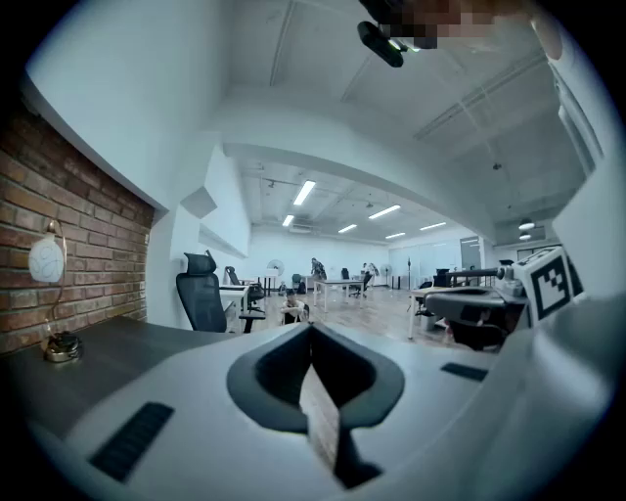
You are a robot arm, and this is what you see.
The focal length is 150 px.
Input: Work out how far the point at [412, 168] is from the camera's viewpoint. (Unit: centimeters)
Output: 187.7 centimeters
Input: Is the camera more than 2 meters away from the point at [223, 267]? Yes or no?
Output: Yes
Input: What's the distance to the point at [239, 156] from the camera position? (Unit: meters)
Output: 1.231 meters
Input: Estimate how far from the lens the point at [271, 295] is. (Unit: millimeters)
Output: 5143 millimeters
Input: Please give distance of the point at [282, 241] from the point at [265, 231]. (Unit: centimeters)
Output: 71.1 centimeters
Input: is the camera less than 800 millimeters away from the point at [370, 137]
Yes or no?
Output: No
